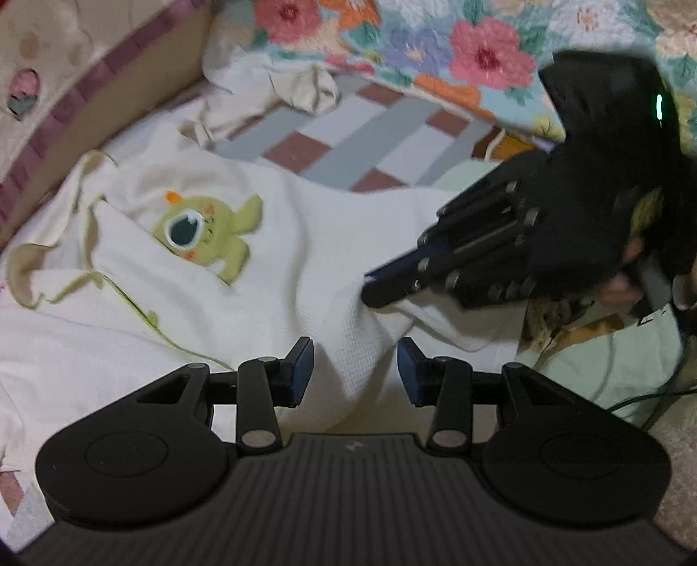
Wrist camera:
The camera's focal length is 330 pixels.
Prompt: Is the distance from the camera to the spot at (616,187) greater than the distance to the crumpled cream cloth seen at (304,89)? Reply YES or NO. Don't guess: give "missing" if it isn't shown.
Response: NO.

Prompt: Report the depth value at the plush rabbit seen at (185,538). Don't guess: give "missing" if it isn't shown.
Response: missing

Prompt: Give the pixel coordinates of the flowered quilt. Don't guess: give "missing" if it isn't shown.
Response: (435,44)

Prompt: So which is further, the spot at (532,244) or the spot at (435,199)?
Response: The spot at (435,199).

